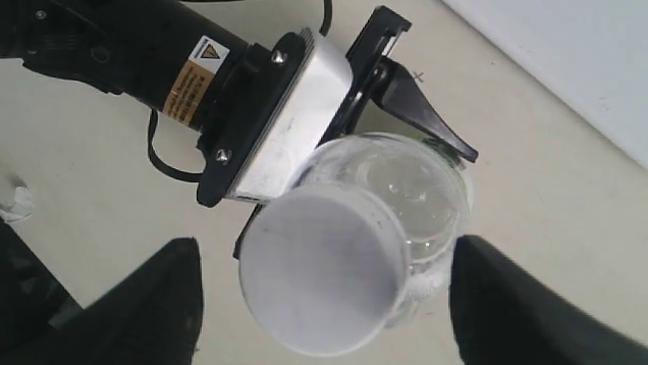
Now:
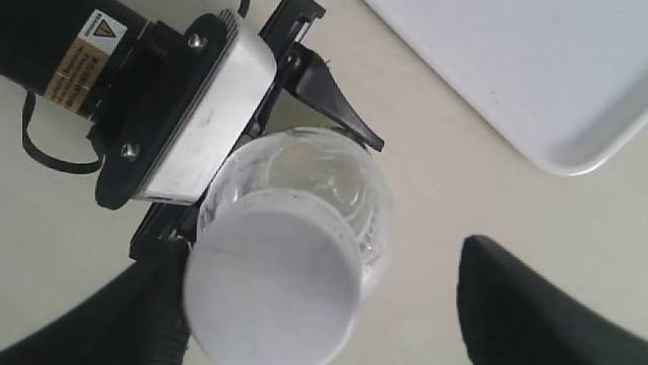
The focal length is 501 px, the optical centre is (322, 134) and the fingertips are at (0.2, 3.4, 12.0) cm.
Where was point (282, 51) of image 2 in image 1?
[369, 65]
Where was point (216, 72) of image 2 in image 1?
[295, 83]
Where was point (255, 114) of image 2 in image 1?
[336, 123]
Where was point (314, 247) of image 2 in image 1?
[351, 232]
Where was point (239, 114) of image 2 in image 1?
[318, 122]
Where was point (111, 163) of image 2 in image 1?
[210, 167]
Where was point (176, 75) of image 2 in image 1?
[263, 88]
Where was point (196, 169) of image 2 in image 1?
[279, 173]
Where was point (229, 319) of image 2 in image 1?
[277, 291]
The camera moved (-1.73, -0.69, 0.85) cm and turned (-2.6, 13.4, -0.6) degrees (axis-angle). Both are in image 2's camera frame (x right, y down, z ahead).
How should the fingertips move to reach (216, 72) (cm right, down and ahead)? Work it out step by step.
In image 1: (295, 83)
Lens distortion: small
Without the rotation = (295, 83) rotated by (2.6, -13.4, 0.6) degrees = (174, 56)
Disparity in x = 174 - 216 = -42 px
Pixels from centre = 174 - 322 = -148 px
Depth = (focal length * move right - pixels from centre * move ahead) / disparity = (501 * (-1.73) - (-148) * 0.85) / (-42) = (-866.73 - (-125.8)) / (-42) = -740.93 / (-42) = 17.6 cm
Right of the camera = (x - centre x) * depth / focal length = (216 - 322) * 17.6 / 501 = -3.7 cm
Down from the camera = (y - centre y) * depth / focal length = (72 - 134) * 17.6 / 501 = -2.2 cm
Offset = (right, down, depth) - fingertips = (-3.7, -2.2, 17.6) - (0.2, 3.4, 12.0) = (-3.9, -5.6, 5.6) cm
If I closed now, would that point be between the fingertips? no
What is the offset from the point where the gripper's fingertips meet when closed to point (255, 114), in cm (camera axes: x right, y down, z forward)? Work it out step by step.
In image 1: (336, 123)
Lens distortion: small
Without the rotation = (336, 123) rotated by (2.6, -13.4, 0.6) degrees = (217, 99)
Disparity in x = 217 - 255 = -38 px
Pixels from centre = 217 - 322 = -105 px
Depth = (focal length * move right - pixels from centre * move ahead) / disparity = (501 * (-1.73) - (-105) * 0.85) / (-38) = (-866.73 - (-89.25)) / (-38) = -777.48 / (-38) = 20.5 cm
Right of the camera = (x - centre x) * depth / focal length = (255 - 322) * 20.5 / 501 = -2.7 cm
Down from the camera = (y - centre y) * depth / focal length = (114 - 134) * 20.5 / 501 = -0.8 cm
Offset = (right, down, depth) - fingertips = (-2.7, -0.8, 20.5) - (0.2, 3.4, 12.0) = (-2.9, -4.2, 8.5) cm
If I closed now, would that point be between the fingertips? no
